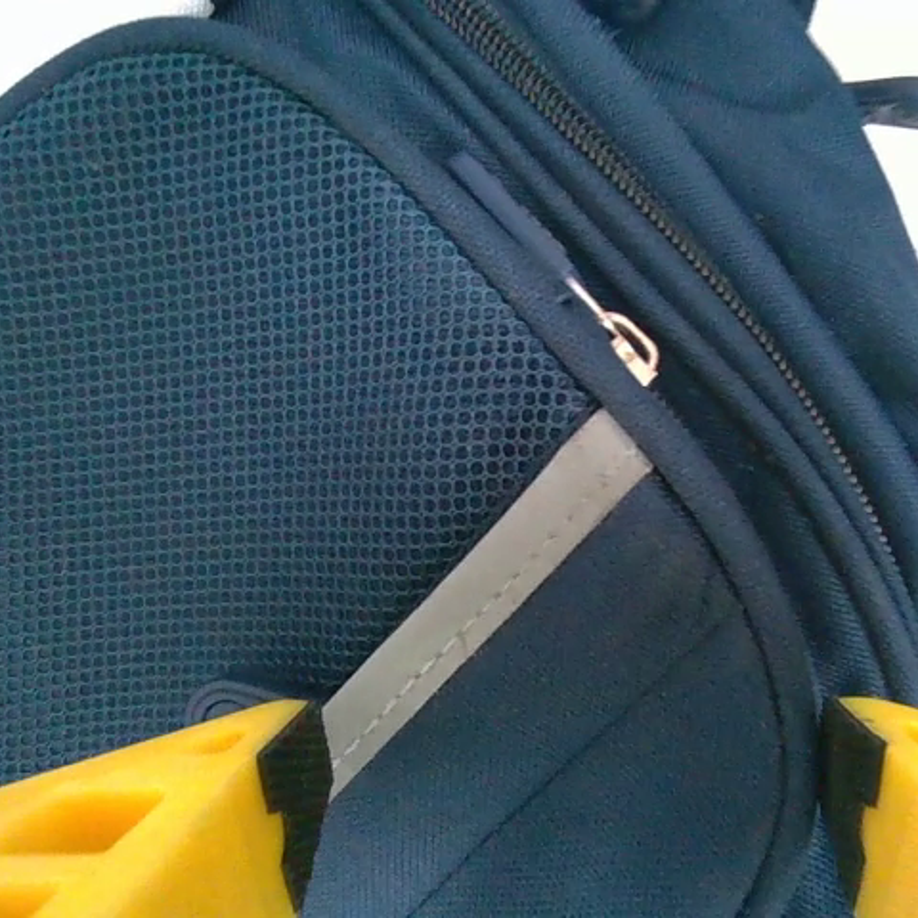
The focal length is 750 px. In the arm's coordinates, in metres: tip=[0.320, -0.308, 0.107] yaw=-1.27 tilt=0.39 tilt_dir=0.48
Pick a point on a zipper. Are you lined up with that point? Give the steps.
Zipper: at (509, 65)
Going straight down, the gripper lands at: (576, 709)
Error right in the picture ≈ -0.009 m
Error up in the picture ≈ 0.092 m
Picture right, in the arm's axes = (cos(yaw), sin(yaw)) = (cos(-1.27), sin(-1.27)) = (0.296, -0.955)
Picture up, in the arm's axes = (-sin(yaw), cos(yaw)) = (0.955, 0.296)
Move = error right × picture right + error up × picture up = -0.009 × (0.296, -0.955) + 0.092 × (0.955, 0.296) = (0.085, 0.036) m
Goal = tip + move = (0.320, -0.308) + (0.085, 0.036) = (0.405, -0.272) m
Distance to move = √(0.085² + 0.036²) = 0.092 m
Lined up (within 0.02 m)? 0.092 ≥ 0.02, so no
